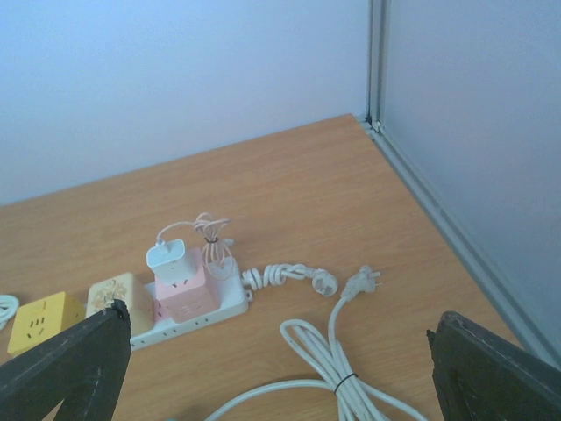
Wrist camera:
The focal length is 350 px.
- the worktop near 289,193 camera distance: 59.9 cm
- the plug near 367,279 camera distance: 42.8 cm
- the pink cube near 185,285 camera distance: 39.0 cm
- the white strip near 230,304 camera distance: 43.2 cm
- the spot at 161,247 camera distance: 36.9 cm
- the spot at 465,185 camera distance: 49.0 cm
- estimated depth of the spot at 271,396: 37.7 cm
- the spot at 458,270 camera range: 44.5 cm
